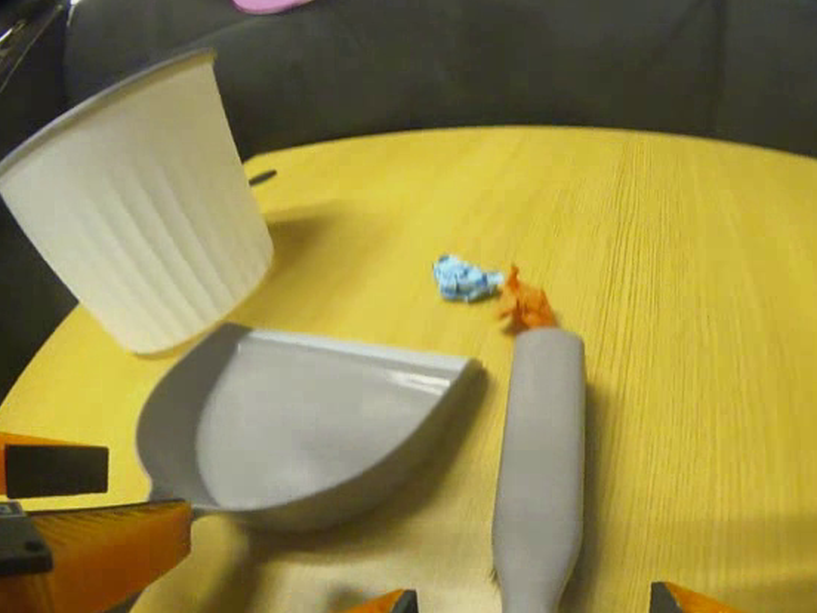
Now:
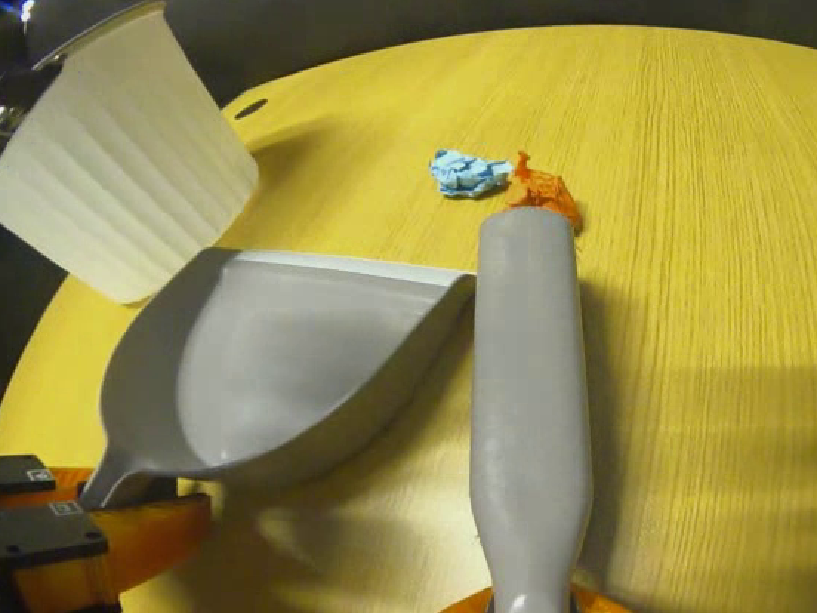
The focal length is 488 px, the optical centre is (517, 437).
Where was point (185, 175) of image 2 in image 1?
[213, 237]
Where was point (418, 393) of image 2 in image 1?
[414, 462]
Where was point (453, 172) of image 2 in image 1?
[453, 277]
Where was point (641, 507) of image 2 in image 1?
[595, 559]
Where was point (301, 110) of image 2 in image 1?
[312, 189]
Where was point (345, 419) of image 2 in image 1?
[356, 477]
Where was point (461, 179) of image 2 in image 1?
[459, 285]
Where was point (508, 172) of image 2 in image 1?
[500, 282]
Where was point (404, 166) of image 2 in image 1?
[409, 264]
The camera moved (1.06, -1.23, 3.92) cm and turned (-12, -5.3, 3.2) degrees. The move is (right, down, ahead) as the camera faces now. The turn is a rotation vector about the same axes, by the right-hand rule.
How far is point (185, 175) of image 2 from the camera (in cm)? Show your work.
Same point in image 1: (213, 237)
Lens distortion: too large to triangulate
Estimated depth ≈ 22.4 cm
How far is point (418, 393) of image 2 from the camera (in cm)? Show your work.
Same point in image 1: (414, 462)
Lens distortion: small
With the camera's turn undone = (414, 462) rotated by (12, 5.3, -3.2) degrees = (458, 364)
Shift in x = 458 - 418 = 40 px
Pixels from centre = 458 - 517 = -59 px
Depth = (focal length × move right - pixels from centre × move ahead) / shift = (488 × 1.06 - (-59) × 3.92) / 40 = (517.28 - (-231.28)) / 40 = 748.56 / 40 = 18.7 cm
